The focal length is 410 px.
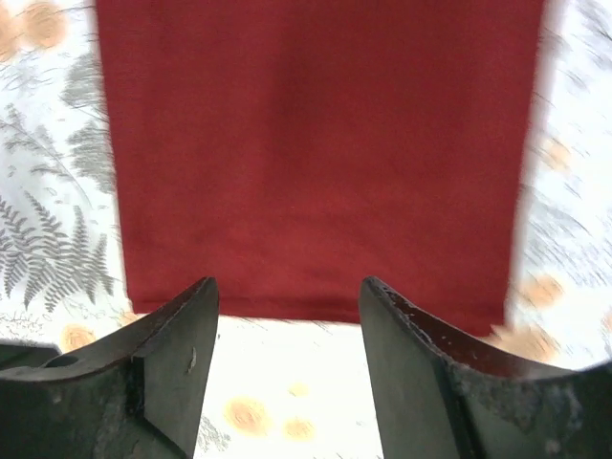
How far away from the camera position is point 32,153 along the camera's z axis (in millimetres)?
286

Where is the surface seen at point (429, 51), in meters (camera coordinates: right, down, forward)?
(0.064, -0.093, 0.218)

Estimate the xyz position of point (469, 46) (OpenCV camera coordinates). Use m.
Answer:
(0.084, -0.094, 0.215)

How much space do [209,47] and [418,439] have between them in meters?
0.224

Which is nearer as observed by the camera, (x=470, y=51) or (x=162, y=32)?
(x=470, y=51)

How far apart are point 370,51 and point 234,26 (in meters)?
0.076

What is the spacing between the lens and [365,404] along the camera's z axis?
0.968 ft

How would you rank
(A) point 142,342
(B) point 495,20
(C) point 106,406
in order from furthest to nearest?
(B) point 495,20 → (A) point 142,342 → (C) point 106,406

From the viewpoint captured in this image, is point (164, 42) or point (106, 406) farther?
point (164, 42)

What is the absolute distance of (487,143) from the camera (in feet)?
0.756

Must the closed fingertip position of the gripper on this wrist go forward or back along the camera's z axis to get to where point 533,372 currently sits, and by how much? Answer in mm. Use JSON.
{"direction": "back", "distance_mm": 87}

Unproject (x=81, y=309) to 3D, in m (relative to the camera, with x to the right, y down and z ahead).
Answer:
(-0.178, 0.063, 0.318)

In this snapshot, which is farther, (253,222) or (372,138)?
(253,222)

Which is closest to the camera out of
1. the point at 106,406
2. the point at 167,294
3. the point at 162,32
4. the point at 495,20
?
the point at 106,406

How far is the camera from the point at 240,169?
254mm

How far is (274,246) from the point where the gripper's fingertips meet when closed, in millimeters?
118

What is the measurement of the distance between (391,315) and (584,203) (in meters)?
0.188

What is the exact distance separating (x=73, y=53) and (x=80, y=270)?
154 mm

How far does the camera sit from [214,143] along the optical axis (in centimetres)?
25.1

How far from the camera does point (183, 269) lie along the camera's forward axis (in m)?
0.282

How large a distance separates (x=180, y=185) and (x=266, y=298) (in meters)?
0.094

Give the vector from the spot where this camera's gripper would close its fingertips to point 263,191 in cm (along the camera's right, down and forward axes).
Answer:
(-2.0, -4.3, 10.8)

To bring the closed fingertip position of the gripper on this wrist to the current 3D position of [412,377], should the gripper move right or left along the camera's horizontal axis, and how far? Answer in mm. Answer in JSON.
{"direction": "right", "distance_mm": 28}

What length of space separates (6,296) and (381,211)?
311mm

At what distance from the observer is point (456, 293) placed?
0.838 feet

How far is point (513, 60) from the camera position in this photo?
0.711 ft

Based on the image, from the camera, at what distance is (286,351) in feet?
0.966
